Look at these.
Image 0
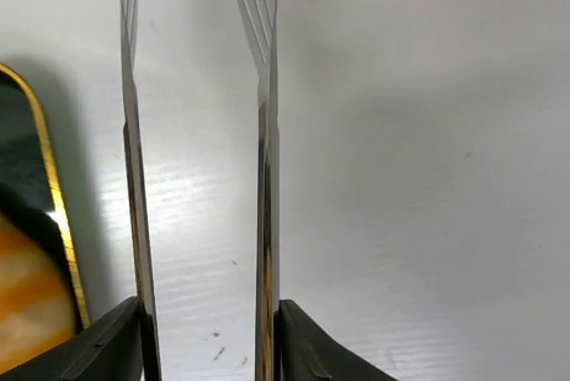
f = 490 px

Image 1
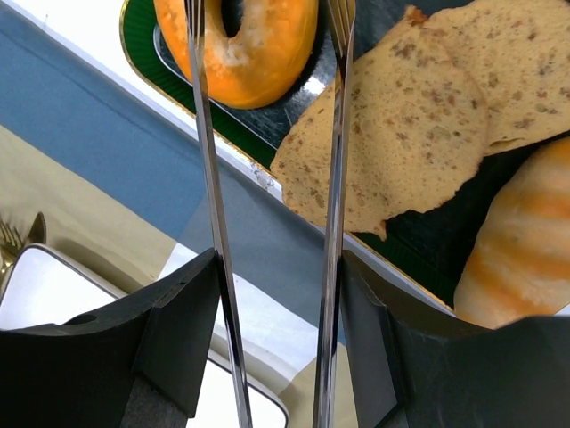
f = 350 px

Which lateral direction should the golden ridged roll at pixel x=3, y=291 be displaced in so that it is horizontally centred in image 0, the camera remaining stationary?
right
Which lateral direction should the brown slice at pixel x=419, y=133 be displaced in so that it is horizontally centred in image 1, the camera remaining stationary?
left
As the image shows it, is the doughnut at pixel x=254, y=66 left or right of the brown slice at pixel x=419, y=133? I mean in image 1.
left
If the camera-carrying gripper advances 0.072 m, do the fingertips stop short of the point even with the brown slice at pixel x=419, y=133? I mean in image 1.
Nope
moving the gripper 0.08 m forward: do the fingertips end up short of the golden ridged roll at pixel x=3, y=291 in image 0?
Nope
